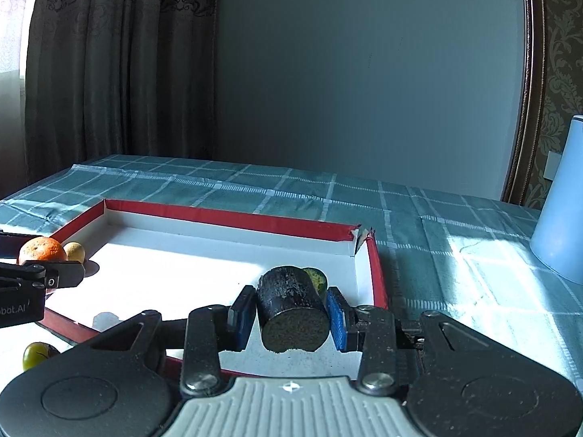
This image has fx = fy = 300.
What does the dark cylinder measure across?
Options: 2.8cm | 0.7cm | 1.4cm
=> 2.8cm
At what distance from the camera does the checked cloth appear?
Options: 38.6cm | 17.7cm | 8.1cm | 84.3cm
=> 38.6cm
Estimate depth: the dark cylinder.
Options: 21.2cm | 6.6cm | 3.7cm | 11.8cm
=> 11.8cm
